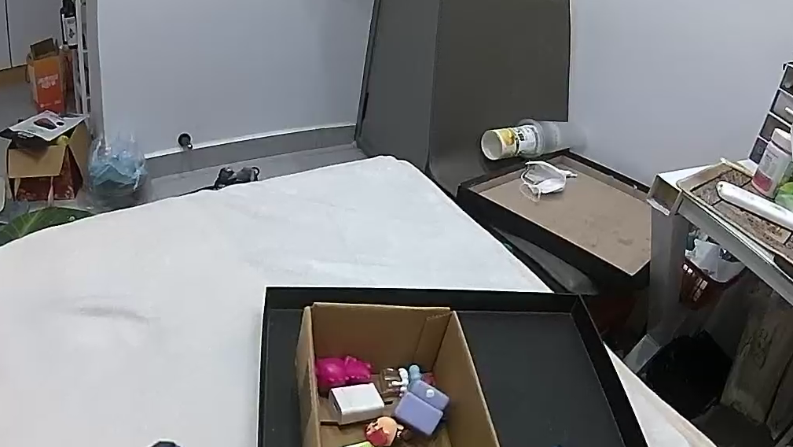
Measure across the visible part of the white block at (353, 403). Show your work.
Actual span ≈ 5.1 cm
Opposite edges: (331, 408), (382, 399)
Span in pixels = √((382 - 331)² + (408 - 399)²) = 52 px
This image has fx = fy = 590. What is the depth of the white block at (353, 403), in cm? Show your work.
Depth = focal length · actual span / span in pixels = 590 · 5.1 / 52 = 57.9 cm
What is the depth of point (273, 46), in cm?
170.6
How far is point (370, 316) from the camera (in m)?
0.591
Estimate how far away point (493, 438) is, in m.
0.479
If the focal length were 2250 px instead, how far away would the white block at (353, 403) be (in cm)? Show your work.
Depth = focal length · actual span / span in pixels = 2250 · 5.1 / 52 = 220.7 cm
